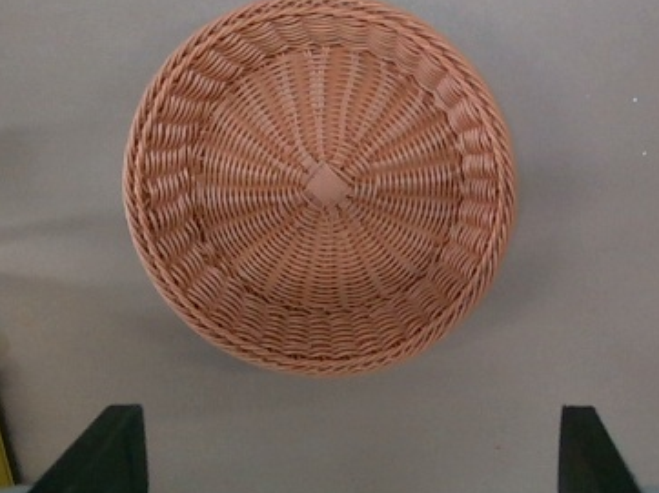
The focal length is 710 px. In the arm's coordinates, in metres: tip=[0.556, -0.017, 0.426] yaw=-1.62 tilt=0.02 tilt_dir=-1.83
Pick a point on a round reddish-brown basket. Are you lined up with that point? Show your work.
Round reddish-brown basket: pixel (319, 182)
Spot straight below the gripper: (385, 170)
Offset right in the image ≈ -0.053 m
Offset up in the image ≈ -0.009 m
Image right, in the arm's axes = (cos(yaw), sin(yaw)) = (cos(-1.62), sin(-1.62)) = (-0.049, -0.999)
Image up, in the arm's axes = (-sin(yaw), cos(yaw)) = (0.999, -0.049)
Move = offset right × image right + offset up × image up = -0.053 × (-0.049, -0.999) + (-0.009) × (0.999, -0.049) = (-0.006, 0.053) m
New position = tip + move = (0.556, -0.017) + (-0.006, 0.053) = (0.550, 0.036) m
Length of the move = √((-0.006)² + 0.053²) = 0.053 m
Lined up (within 0.02 m)? 0.053 ≥ 0.02, so no
